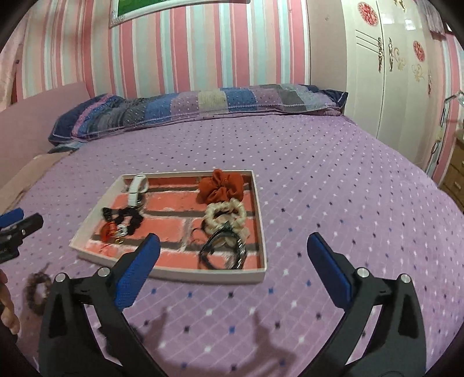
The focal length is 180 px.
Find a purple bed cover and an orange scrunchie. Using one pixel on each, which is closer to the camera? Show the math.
Purple bed cover: pixel (326, 177), depth ≈ 40.7 cm
Orange scrunchie: pixel (219, 187), depth ≈ 35.7 cm
Compare the depths: 35.7 < 40.7
Closer to the camera: orange scrunchie
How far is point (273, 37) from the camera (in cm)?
116.9
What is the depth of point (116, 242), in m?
0.266
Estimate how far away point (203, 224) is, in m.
0.308
